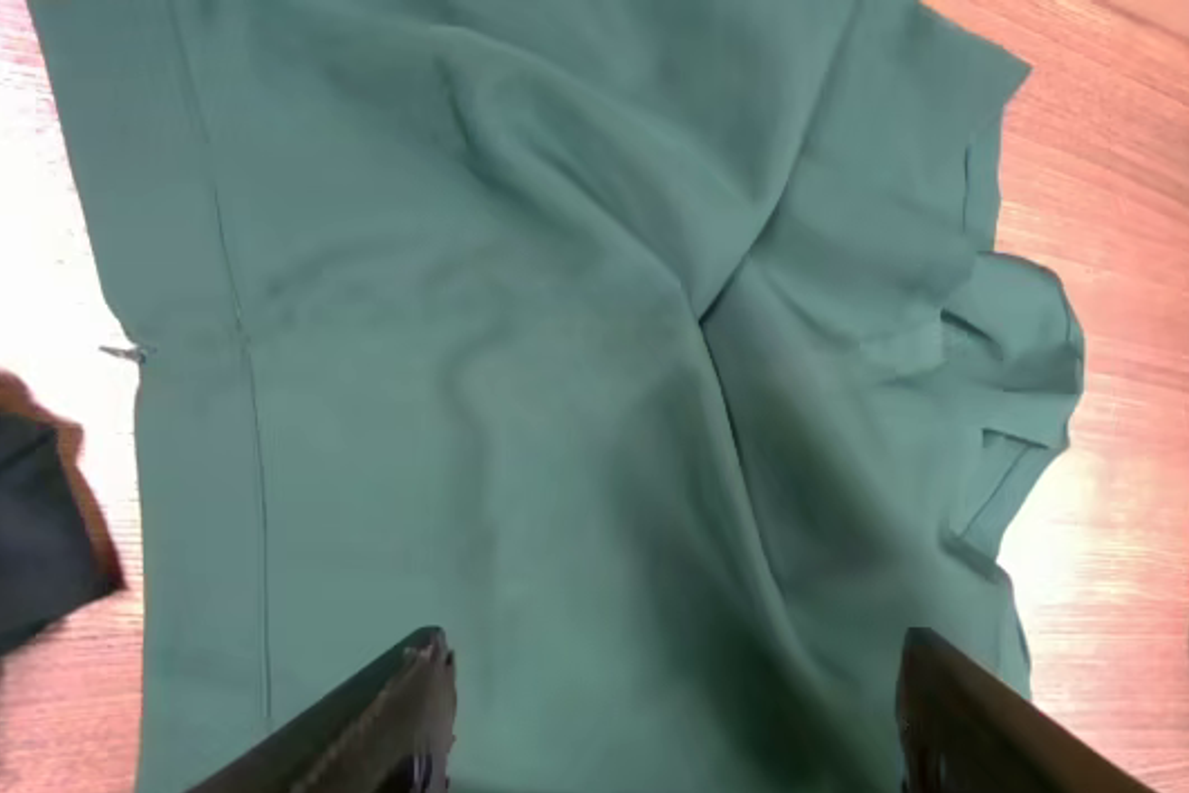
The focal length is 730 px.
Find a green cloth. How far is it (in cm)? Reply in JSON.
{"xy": [607, 390], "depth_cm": 33.5}
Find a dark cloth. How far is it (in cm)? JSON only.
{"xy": [36, 574], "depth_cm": 24.1}
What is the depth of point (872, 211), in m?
0.394
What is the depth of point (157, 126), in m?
0.267
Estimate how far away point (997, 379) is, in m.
0.435
